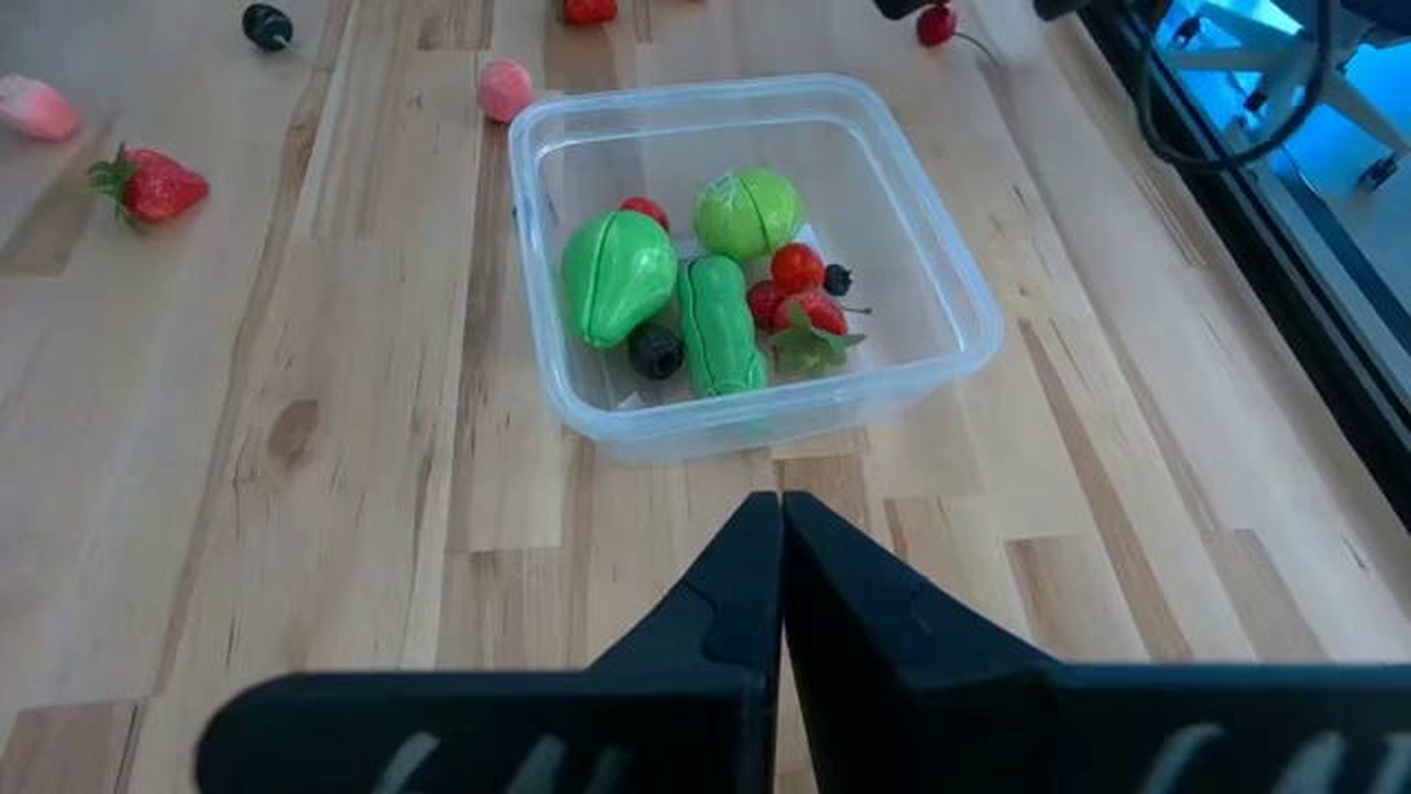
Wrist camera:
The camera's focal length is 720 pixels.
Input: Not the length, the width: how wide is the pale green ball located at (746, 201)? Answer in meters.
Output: 0.048 meters
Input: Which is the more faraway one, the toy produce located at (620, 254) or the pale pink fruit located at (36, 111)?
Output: The pale pink fruit
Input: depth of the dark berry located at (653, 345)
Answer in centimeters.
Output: 31.5 centimeters
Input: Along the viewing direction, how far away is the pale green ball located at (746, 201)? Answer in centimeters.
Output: 32.9 centimeters
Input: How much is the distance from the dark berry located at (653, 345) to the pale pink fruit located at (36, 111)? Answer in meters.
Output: 0.335 meters
